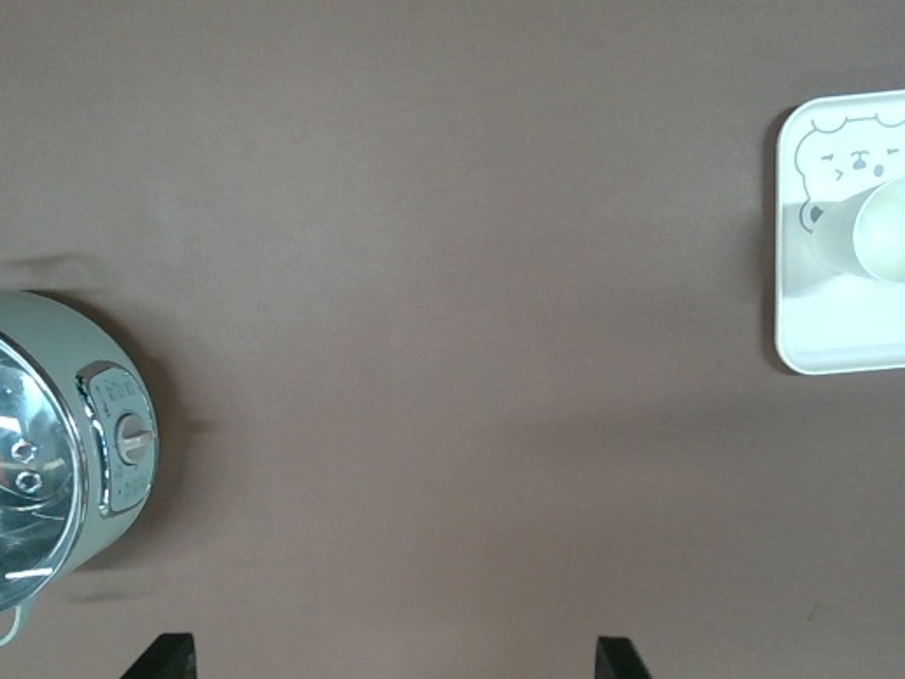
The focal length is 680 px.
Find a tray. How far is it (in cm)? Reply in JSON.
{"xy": [851, 340], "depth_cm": 57.9}
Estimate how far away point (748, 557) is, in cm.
62.7
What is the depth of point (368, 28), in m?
0.542
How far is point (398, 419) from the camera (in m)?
0.610
